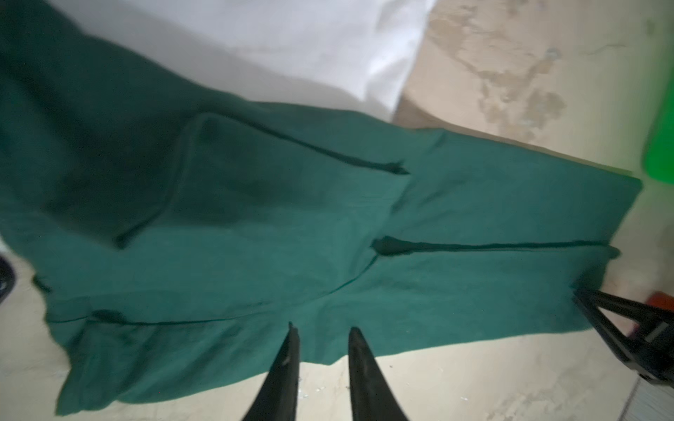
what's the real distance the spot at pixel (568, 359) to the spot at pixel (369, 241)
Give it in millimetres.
451
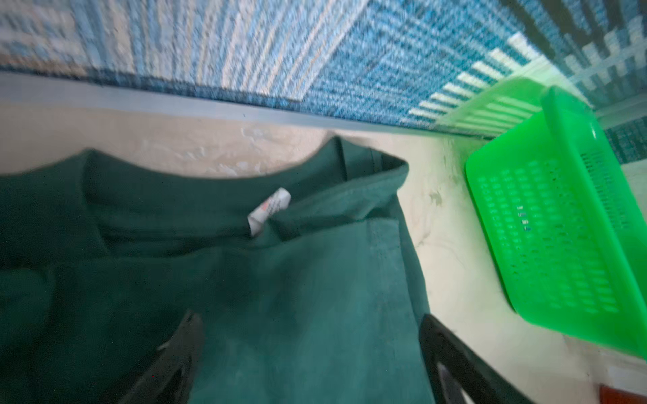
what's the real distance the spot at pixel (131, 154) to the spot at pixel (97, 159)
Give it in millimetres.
13
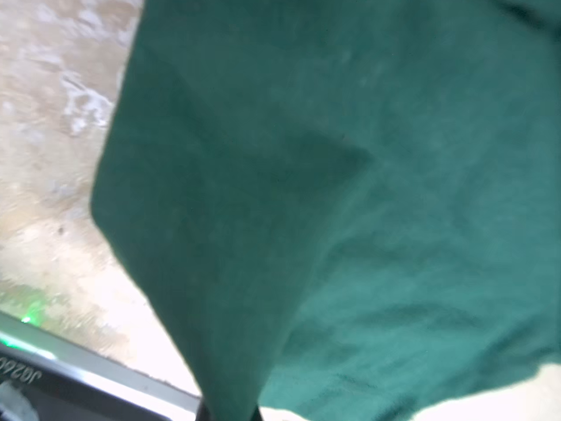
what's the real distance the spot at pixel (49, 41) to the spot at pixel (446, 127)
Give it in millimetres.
124
